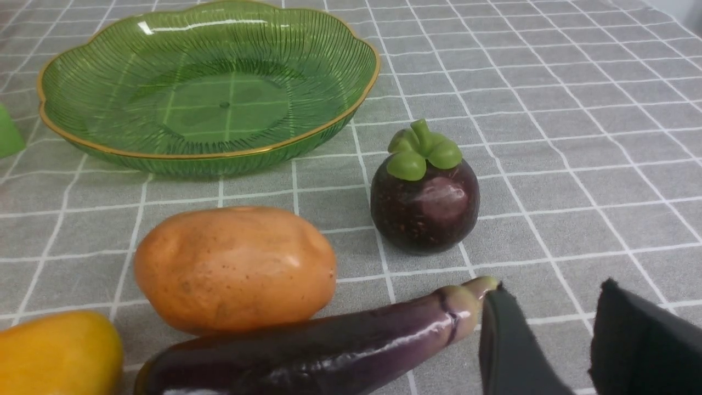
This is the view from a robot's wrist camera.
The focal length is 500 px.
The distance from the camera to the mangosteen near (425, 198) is 249 millimetres.
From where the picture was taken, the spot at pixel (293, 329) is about 198 millimetres away.
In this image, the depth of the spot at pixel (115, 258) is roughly 285 millimetres.
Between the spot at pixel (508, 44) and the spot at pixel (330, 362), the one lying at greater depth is the spot at pixel (508, 44).
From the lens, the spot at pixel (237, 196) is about 326 millimetres away.
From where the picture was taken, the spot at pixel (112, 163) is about 316 millimetres away.
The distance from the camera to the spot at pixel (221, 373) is 174 millimetres.
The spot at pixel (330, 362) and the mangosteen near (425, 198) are 100 millimetres apart.
